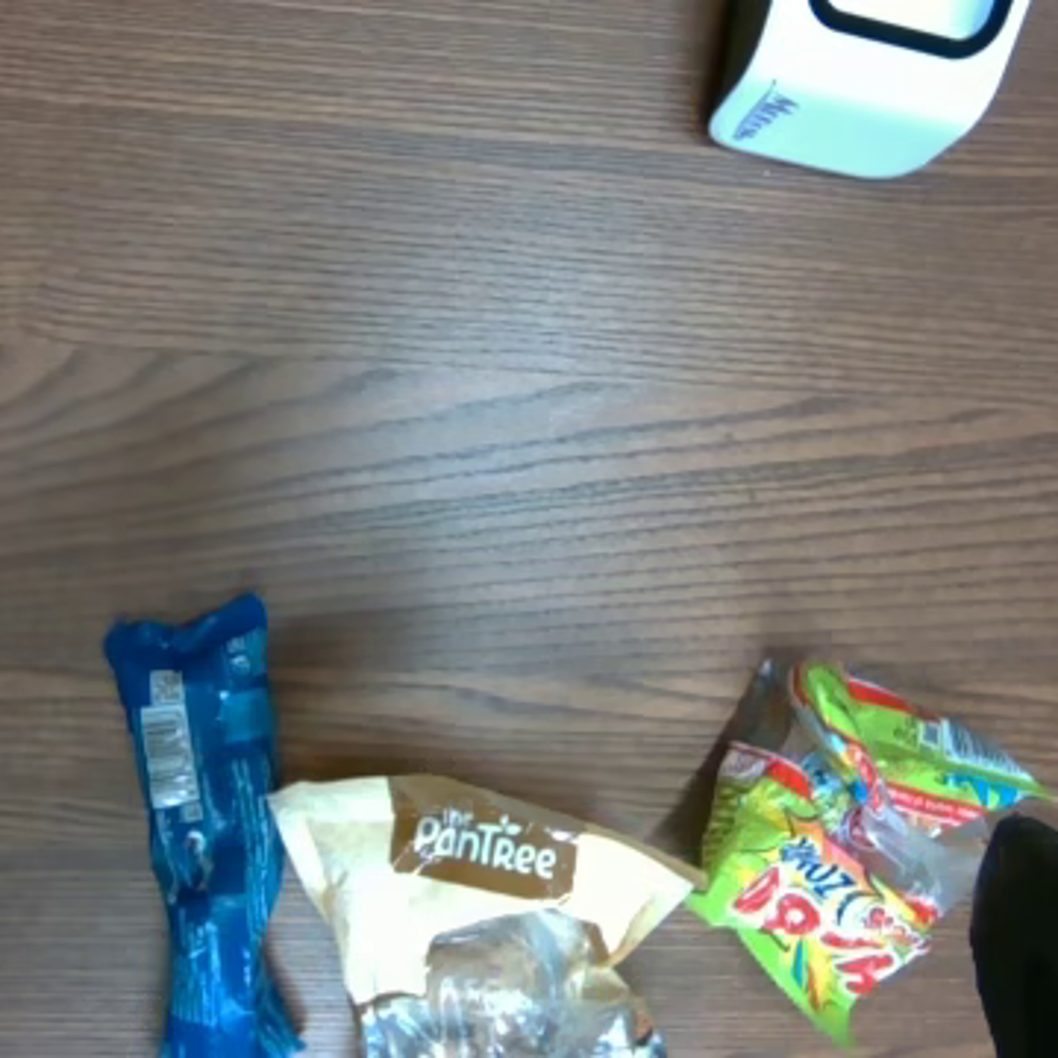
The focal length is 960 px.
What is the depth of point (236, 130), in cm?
36.1
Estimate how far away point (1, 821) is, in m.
0.367
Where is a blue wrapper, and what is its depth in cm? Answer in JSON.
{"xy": [192, 665], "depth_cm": 34.9}
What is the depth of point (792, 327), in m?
0.393
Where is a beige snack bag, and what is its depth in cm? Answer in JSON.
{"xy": [486, 897], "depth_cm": 34.5}
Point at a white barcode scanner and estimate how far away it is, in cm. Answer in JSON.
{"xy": [862, 77], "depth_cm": 32.8}
